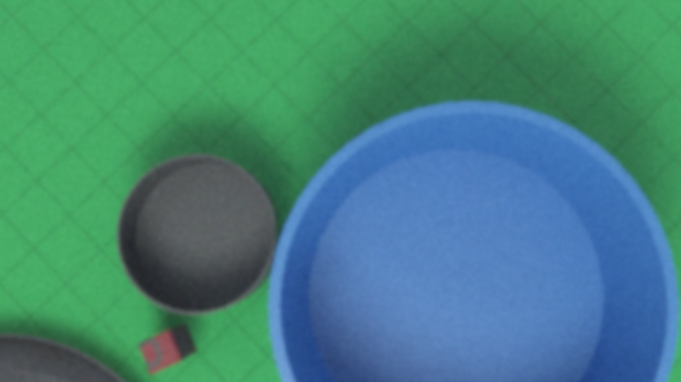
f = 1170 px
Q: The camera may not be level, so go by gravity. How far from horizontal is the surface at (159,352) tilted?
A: 0 deg
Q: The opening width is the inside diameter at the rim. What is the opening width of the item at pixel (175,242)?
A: 6.9 cm
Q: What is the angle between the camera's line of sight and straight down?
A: 3 deg
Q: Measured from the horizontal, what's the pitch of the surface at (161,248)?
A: 0 deg
